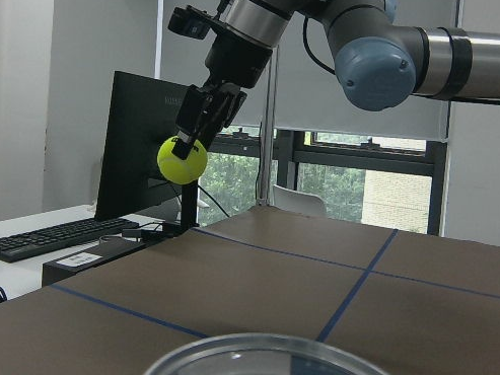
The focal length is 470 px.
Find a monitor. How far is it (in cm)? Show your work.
Location: (144, 103)
Edge pixels: (136, 211), (154, 79)
Apparent span = sqrt((154 - 136)^2 + (211 - 79)^2) = 133 px
Actual span: about 31.2 cm
Distance from the camera = focal length * actual span / apparent span = 470 * 31.2 / 133 = 110.3 cm
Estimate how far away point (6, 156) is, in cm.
233.5
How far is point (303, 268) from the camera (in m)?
0.876
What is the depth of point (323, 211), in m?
2.055
